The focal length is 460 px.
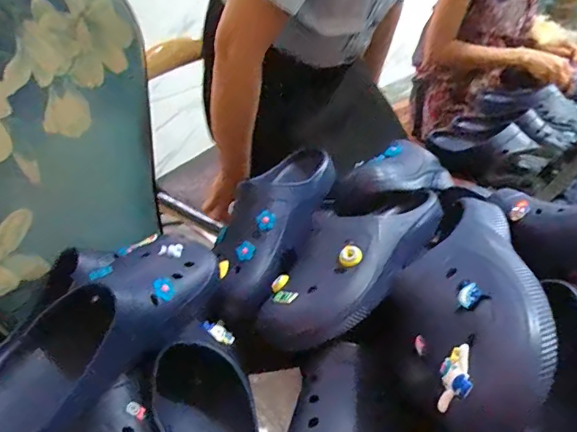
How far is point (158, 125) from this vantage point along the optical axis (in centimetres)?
194.8

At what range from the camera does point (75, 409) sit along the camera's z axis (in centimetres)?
42.8

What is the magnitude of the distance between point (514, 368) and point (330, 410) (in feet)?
0.619

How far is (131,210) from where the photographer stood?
2.625 feet

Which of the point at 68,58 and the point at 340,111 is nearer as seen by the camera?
the point at 68,58

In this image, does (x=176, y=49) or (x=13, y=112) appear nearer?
(x=13, y=112)

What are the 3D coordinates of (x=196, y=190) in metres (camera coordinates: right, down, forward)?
(-0.276, -0.076, 1.361)

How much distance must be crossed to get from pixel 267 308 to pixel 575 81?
3.604 feet

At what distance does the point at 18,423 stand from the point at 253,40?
59.5 centimetres

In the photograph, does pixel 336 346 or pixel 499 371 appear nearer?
pixel 499 371

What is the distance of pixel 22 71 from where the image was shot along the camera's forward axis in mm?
493

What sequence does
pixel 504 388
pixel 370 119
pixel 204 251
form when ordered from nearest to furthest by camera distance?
pixel 504 388
pixel 204 251
pixel 370 119

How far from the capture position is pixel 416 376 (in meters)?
0.495

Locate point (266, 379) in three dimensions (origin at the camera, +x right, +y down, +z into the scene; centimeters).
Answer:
(-2.9, 21.1, 58.2)

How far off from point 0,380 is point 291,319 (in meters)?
0.288

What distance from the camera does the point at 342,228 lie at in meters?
0.560

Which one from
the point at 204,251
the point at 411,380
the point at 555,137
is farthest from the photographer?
the point at 555,137

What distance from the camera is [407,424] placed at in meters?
0.482

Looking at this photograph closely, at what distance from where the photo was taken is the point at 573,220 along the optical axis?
1.685ft

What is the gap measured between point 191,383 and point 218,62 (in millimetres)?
505

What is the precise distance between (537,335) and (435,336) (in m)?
0.087

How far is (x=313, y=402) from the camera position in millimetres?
478

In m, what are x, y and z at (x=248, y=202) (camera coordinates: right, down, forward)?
(-0.056, -0.019, 0.636)
